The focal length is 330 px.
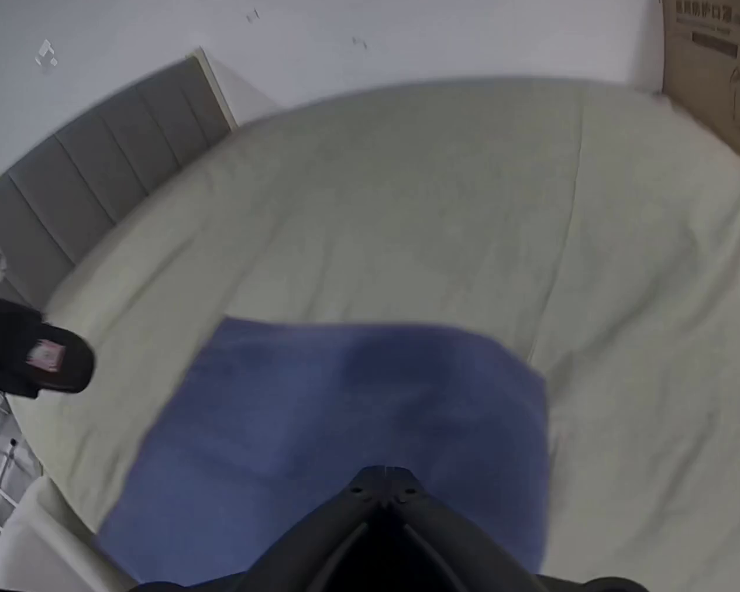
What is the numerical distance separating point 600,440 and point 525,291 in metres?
0.12

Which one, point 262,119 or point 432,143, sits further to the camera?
point 262,119

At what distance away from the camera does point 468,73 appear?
849 millimetres

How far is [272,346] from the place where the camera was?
245 mm

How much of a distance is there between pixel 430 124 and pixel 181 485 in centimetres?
60.7

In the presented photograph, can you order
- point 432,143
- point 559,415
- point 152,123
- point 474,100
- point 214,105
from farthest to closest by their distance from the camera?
point 214,105 → point 152,123 → point 474,100 → point 432,143 → point 559,415

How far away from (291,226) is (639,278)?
1.167ft

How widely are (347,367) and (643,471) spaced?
0.19 m

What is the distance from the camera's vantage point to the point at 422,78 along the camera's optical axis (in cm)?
90.9

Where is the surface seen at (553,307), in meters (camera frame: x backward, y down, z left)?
(-0.210, 0.006, -0.128)

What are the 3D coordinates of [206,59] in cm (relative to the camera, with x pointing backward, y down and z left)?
(-99.3, -93.1, 63.3)

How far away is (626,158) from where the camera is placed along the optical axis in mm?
338

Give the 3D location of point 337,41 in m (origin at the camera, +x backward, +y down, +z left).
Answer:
(-0.888, -0.835, 0.112)

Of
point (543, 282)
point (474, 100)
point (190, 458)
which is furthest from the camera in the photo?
point (474, 100)

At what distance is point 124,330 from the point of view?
339 millimetres

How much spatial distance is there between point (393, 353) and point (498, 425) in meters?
0.08

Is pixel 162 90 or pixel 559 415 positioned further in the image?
pixel 162 90

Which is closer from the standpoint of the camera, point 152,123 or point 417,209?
point 417,209

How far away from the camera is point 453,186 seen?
35.7 cm

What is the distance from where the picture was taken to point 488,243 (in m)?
0.27

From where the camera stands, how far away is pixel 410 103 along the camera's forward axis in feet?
2.23

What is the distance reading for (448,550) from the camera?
55 mm

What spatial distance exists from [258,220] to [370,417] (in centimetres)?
32.8
